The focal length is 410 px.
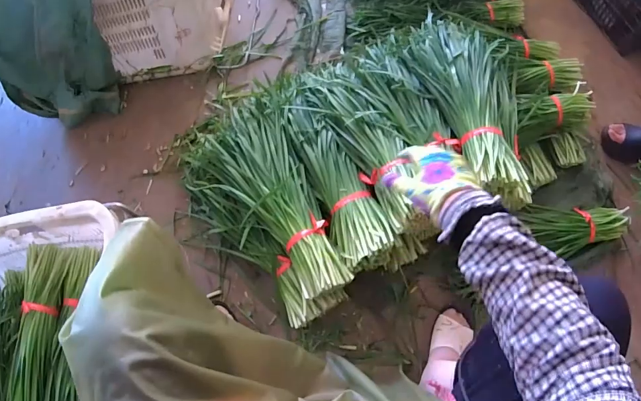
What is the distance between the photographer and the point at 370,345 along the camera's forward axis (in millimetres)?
801

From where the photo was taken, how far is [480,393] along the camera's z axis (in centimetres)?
40.2

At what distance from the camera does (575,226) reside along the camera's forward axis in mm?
831

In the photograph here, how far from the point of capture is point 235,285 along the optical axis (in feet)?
2.83

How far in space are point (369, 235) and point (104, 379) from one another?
20.28 inches

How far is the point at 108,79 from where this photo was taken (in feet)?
3.15

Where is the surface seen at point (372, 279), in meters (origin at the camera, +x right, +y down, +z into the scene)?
(0.125, 0.188, 0.956)

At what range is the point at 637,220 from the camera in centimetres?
89.6

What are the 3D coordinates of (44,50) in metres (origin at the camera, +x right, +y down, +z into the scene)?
(-0.759, -0.430, 0.861)

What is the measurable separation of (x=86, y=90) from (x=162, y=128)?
267mm

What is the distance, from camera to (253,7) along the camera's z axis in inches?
47.69

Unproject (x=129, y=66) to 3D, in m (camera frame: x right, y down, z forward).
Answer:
(-0.572, -0.409, 1.067)

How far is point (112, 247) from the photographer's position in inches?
17.82

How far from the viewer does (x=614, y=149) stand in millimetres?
1002

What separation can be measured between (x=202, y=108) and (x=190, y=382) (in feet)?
2.61
